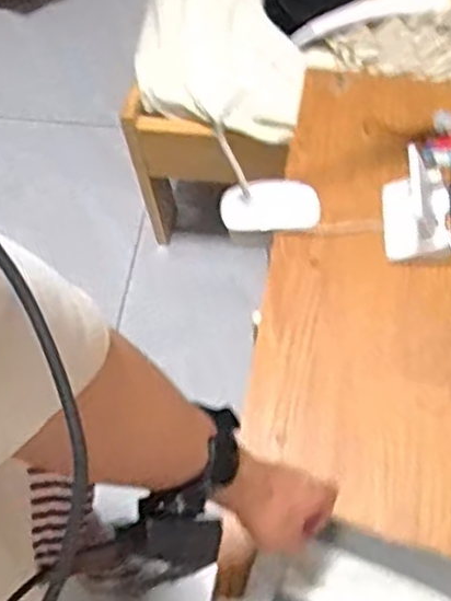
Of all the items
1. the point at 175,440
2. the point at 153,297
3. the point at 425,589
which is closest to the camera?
the point at 175,440

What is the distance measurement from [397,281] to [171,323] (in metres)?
0.834

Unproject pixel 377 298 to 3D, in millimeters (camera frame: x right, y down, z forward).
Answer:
(179, -4, 904)

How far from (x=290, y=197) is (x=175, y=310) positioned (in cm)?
75.2

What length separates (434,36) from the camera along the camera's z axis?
3.842ft

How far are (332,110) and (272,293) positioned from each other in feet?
0.908

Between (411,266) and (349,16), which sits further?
(411,266)

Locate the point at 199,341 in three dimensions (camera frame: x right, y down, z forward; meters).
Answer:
(-0.053, 0.082, 1.647)

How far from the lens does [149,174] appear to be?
143.3 cm

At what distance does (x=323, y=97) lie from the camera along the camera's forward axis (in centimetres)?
101.3

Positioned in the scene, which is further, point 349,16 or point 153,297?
point 153,297

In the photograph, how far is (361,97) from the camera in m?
1.010

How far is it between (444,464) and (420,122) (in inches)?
17.44

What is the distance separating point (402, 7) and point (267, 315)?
0.375 meters

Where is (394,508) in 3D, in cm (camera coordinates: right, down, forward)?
(17.6, 21.2, 81.5)

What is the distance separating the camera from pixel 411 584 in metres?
0.738

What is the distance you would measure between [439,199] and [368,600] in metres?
0.459

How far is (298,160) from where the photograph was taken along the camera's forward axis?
97.8 cm

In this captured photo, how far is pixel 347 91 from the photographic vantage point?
1016 mm

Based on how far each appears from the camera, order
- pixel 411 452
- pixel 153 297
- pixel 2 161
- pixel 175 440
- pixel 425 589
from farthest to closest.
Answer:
pixel 2 161
pixel 153 297
pixel 411 452
pixel 425 589
pixel 175 440

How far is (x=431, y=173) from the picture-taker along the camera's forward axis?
92.0cm

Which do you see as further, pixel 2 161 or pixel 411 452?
pixel 2 161

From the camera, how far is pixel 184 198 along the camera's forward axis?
5.465 ft
